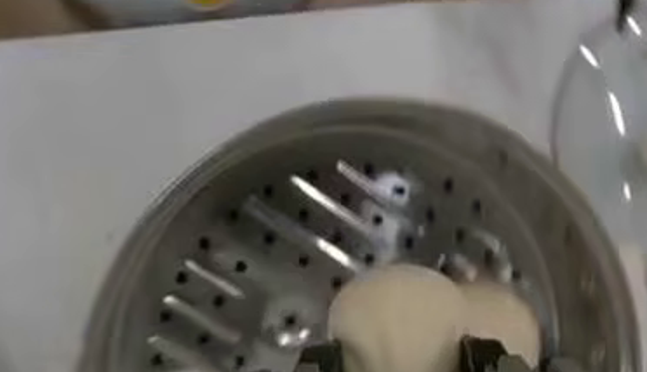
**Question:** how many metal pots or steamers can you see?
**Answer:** there's one metal steamer.

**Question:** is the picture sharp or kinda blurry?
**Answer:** kinda blurry

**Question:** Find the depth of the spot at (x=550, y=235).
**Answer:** 35.3 cm.

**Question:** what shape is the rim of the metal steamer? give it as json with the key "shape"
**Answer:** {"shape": "round"}

